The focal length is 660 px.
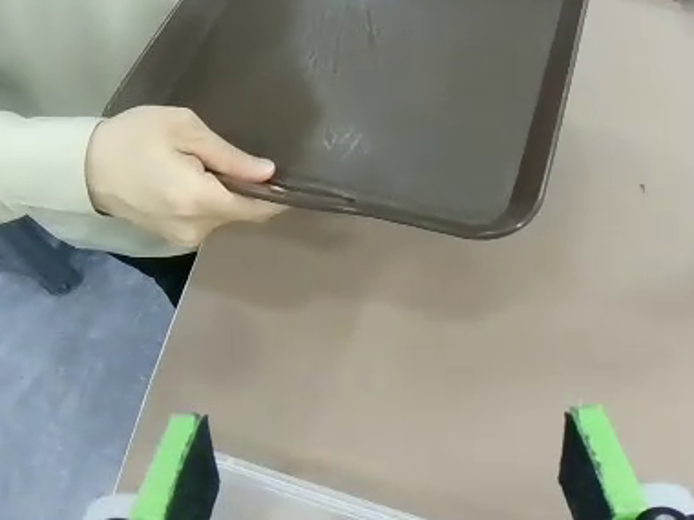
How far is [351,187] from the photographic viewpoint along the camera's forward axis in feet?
1.272

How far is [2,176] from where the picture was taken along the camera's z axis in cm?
37.7

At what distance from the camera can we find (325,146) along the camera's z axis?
0.405m

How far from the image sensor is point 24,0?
1.366 feet

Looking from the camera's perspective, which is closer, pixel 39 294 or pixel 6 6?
pixel 6 6

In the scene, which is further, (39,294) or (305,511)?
(39,294)

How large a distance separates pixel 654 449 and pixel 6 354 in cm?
152.2

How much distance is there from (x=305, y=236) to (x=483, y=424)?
0.238 meters

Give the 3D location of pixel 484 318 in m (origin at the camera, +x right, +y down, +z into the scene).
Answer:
(0.122, 0.053, 0.578)

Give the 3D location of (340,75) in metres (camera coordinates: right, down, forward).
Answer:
(-0.005, -0.123, 0.429)

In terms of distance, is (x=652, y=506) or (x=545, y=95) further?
(x=545, y=95)

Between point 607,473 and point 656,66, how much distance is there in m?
0.685

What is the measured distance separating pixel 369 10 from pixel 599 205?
1.013 ft

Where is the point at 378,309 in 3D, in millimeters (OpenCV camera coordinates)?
(28, 44, 589)

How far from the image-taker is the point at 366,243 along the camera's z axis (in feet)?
2.017

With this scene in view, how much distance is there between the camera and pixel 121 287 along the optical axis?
158.1cm

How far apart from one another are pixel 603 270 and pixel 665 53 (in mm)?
295

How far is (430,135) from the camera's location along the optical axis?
39.5cm

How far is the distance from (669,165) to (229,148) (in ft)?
1.554

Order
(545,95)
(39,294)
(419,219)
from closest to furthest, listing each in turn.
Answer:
1. (419,219)
2. (545,95)
3. (39,294)

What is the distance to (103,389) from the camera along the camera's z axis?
1.483 metres

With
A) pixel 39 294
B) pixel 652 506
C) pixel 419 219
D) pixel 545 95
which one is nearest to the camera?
pixel 652 506

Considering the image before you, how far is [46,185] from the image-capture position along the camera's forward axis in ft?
1.220
